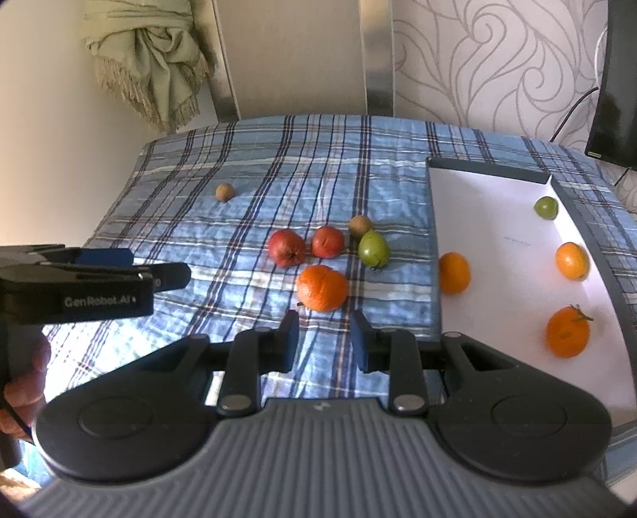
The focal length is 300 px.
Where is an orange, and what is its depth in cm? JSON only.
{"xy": [321, 286], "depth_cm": 21.7}
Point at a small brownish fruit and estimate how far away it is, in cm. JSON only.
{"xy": [224, 191], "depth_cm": 35.8}
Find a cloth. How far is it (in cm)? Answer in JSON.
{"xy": [149, 58], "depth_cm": 40.3}
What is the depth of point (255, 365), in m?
0.071
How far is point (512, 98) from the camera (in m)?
0.481
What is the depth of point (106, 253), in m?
0.193
